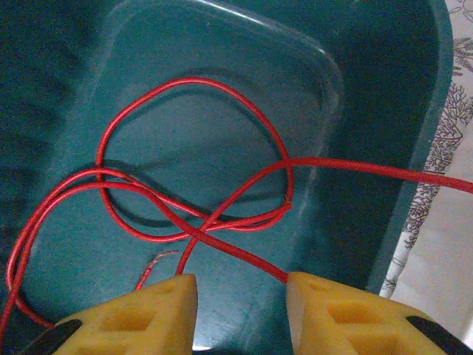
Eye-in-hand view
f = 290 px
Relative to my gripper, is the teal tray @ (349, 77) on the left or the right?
right
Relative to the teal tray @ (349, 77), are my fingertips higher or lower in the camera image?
lower
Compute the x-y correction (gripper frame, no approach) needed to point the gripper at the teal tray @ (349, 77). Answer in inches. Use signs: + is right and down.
[2.3, -2.2]
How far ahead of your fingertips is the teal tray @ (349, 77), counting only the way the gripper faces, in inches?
3.5
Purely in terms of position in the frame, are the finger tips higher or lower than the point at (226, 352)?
higher
